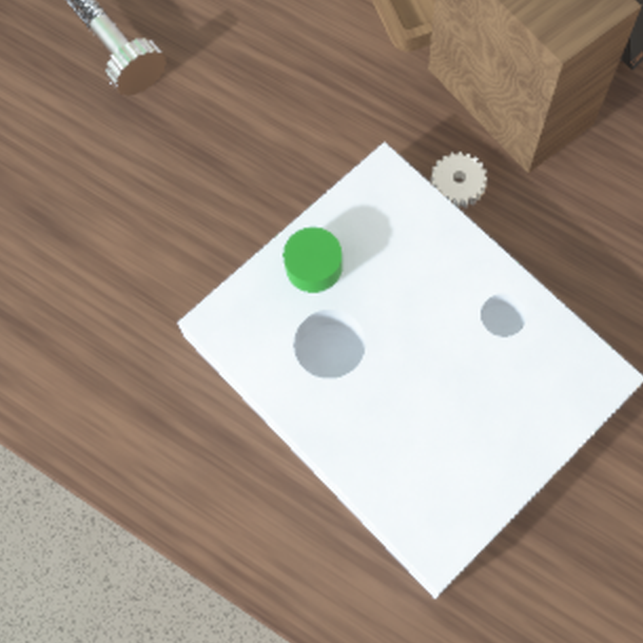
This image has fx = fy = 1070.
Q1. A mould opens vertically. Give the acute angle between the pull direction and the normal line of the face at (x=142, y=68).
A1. ~89 degrees

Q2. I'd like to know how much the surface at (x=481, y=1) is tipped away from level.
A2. ~89 degrees

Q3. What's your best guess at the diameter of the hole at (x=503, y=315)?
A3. ~26 mm

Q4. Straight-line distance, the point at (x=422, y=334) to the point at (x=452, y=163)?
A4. ~123 mm

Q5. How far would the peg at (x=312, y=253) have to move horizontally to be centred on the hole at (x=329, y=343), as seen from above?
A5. ~48 mm

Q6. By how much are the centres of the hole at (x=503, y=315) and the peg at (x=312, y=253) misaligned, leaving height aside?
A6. ~113 mm

